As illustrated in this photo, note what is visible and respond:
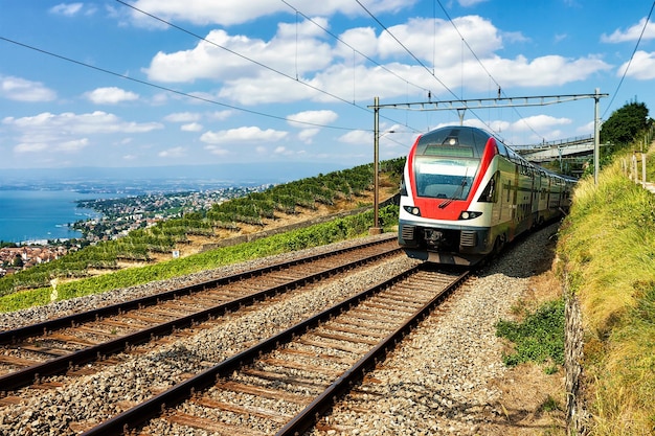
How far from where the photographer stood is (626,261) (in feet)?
25.8

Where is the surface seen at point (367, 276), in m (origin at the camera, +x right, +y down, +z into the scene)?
(1.03, 1.50, 13.61)

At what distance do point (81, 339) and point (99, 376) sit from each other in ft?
6.78

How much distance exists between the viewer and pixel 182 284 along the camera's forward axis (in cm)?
1268

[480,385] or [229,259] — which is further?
[229,259]

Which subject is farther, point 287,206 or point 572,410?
point 287,206

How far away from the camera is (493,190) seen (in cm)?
1314

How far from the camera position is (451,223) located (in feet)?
42.4

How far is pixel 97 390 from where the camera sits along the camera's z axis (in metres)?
5.86

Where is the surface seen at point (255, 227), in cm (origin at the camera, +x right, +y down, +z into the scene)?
(-530, 70, 3934)

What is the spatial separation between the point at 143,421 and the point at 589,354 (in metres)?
4.62

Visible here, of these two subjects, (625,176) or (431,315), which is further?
(625,176)

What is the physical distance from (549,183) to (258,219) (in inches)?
840

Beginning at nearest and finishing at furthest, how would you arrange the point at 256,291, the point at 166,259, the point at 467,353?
1. the point at 467,353
2. the point at 256,291
3. the point at 166,259

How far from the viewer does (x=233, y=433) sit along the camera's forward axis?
16.7 feet

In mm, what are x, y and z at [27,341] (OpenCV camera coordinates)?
(-4396, 1811, 7809)

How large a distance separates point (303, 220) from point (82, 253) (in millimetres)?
16443

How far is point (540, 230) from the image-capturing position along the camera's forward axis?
27.8m

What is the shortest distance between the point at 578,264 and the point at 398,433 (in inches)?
258

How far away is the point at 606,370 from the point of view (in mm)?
5035

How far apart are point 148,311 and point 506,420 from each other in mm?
6651

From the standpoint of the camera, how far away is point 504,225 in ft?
49.0

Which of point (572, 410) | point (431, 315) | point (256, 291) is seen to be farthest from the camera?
point (256, 291)
